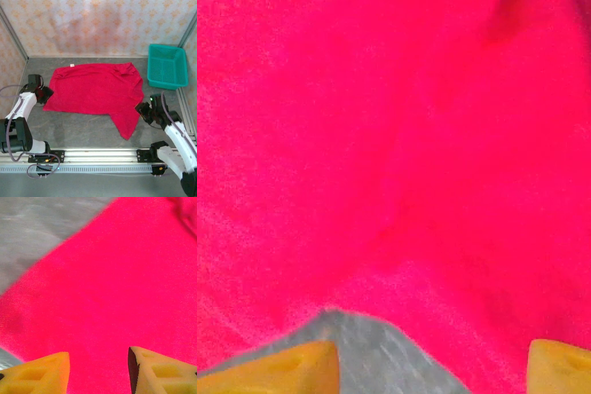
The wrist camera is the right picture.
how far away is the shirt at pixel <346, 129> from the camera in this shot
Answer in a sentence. The shirt at pixel <346, 129> has a depth from the camera of 260 millimeters.
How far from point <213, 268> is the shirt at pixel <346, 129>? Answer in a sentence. The shirt at pixel <346, 129> and point <213, 268> are 218 millimeters apart.
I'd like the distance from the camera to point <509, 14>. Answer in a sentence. Along the camera's viewing axis, point <509, 14> is 183 millimeters out.
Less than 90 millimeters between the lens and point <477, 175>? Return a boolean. false
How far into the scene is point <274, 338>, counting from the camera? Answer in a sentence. Along the camera's viewing axis, point <274, 338> is 363 millimeters out.
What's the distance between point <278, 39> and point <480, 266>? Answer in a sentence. distance from point <278, 39> to point <480, 266> is roughly 188 millimeters
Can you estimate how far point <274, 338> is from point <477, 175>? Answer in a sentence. In the real scene, point <477, 175> and point <274, 338> are separated by 240 millimeters, point to point.
